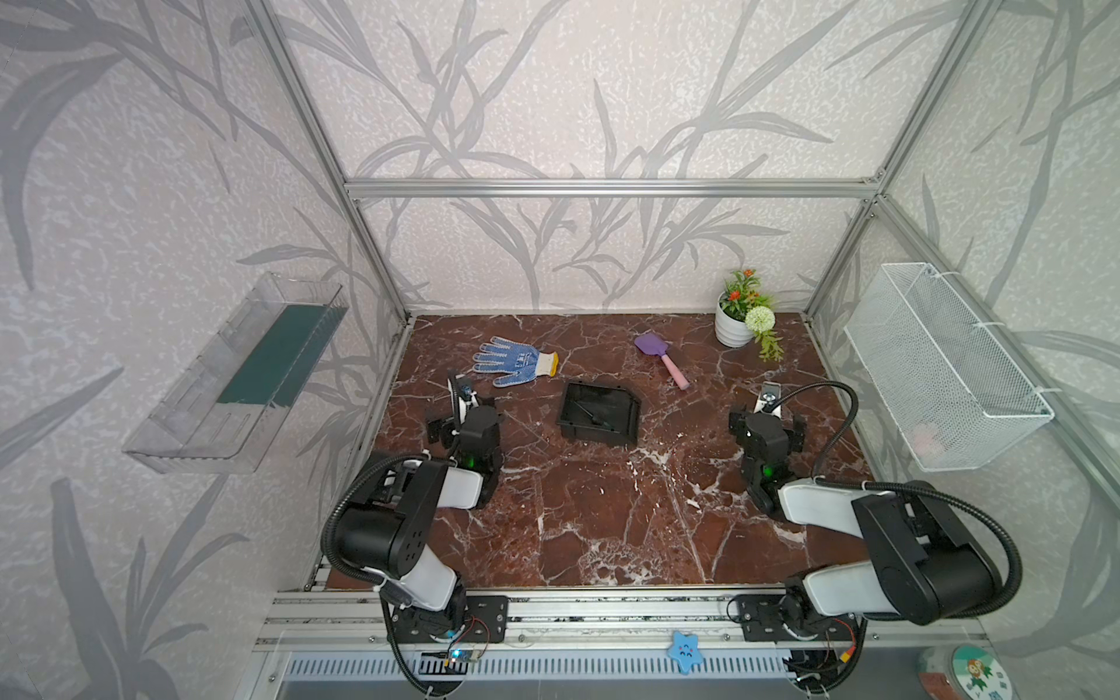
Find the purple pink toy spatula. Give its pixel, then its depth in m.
(648, 342), 1.169 m
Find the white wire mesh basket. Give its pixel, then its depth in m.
(951, 389), 0.656 m
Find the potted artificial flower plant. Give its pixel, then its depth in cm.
(746, 314), 103.8 cm
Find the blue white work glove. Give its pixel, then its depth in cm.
(518, 363), 111.7 cm
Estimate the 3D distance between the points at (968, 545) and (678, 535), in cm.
48.2
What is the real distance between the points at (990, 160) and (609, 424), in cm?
84.3
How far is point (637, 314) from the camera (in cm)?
125.5
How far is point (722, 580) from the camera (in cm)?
79.7
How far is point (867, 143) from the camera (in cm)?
91.0
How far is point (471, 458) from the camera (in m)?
0.738
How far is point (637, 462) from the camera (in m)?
0.948
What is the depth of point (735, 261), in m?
1.156
